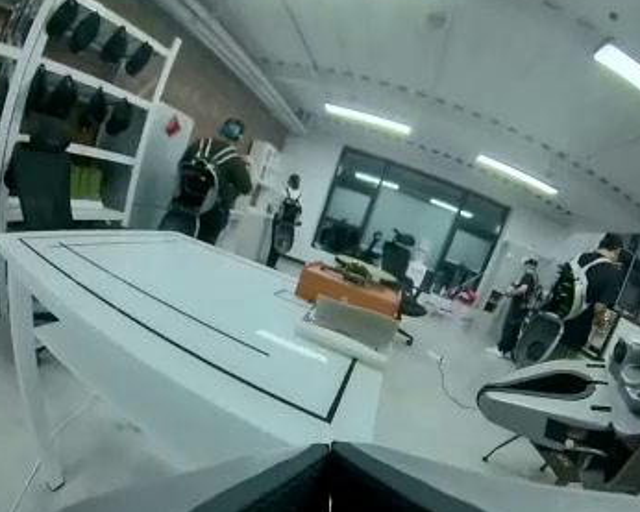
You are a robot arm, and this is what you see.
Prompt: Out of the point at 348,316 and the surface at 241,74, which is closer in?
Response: the point at 348,316

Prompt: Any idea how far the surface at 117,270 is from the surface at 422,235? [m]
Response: 5.02 m

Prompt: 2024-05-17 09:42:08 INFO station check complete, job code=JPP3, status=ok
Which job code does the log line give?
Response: The log line gives the job code JPP3.

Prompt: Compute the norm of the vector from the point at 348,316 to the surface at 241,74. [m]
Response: 4.03 m

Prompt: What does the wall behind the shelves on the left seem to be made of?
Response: Brick, by the look of it

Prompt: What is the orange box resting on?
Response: The white table

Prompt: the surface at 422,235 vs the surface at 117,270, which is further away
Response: the surface at 422,235

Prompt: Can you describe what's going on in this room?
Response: This looks like a workshop or lab with a large white table in the foreground, marked with black lines. Several people wearing backpacks are standing around the room, some near the left wall and others on the right. There are shelves holding dark items on the left, a wide dark-framed window at the back and bright strip lights overhead.

